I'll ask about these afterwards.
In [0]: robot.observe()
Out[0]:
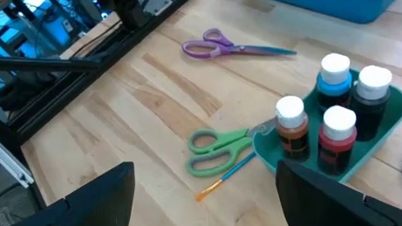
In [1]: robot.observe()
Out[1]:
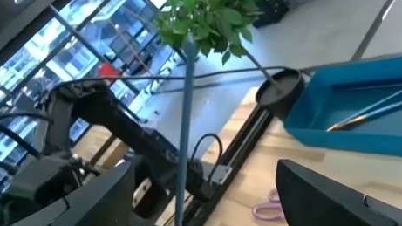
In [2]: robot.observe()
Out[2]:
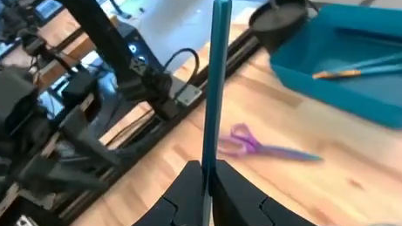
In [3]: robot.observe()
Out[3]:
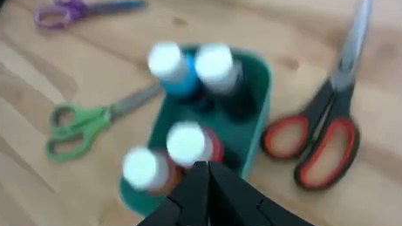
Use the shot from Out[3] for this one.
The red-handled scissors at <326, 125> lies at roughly 25.0 centimeters from the camera.
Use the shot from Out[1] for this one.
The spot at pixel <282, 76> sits 72.5 centimeters from the camera.
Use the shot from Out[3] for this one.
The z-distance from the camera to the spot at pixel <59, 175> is 34.2 centimeters.
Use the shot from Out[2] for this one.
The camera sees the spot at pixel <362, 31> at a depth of 56.9 centimeters.
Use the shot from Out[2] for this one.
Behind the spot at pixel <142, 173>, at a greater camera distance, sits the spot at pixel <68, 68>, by 77.7 centimeters.
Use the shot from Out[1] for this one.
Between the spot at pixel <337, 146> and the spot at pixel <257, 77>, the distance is 247.4 centimeters.
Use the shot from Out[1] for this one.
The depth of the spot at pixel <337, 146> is 55.8 centimeters.
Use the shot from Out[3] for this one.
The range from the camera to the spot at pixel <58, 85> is 39.1 centimeters.
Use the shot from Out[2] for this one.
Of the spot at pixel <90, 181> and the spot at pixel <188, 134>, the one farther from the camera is the spot at pixel <188, 134>.
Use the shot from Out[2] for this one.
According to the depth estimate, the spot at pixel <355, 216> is 37.6 centimeters from the camera.
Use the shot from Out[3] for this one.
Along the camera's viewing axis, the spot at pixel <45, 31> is 43.9 centimeters out.
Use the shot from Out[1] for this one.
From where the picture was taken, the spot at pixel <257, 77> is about 297.5 centimeters away.
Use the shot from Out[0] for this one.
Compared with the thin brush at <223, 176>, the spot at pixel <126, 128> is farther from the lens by 11.0 centimeters.
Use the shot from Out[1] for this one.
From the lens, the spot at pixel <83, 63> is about 415.0 centimeters away.
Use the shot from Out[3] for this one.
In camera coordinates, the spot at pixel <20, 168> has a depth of 36.9 centimeters.
